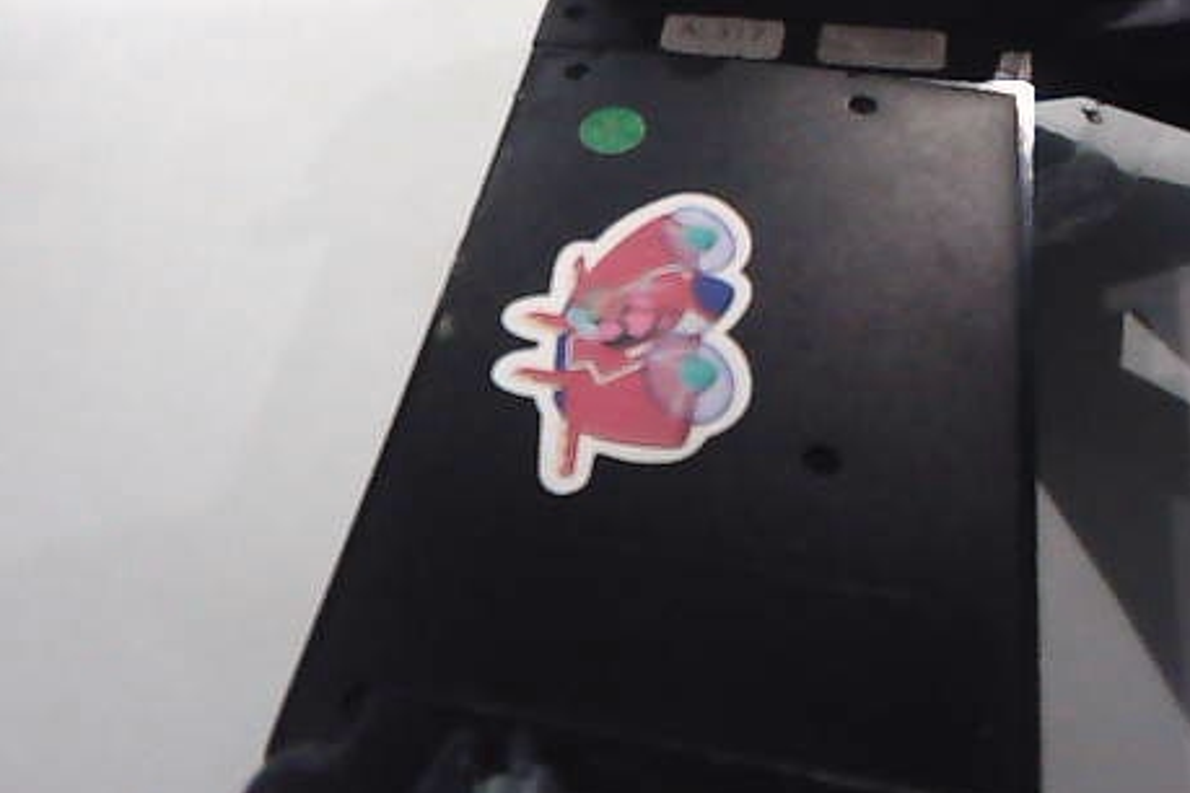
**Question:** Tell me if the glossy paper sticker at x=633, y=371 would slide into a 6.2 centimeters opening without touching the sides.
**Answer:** yes

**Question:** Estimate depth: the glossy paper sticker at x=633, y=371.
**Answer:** approximately 15.4 centimeters

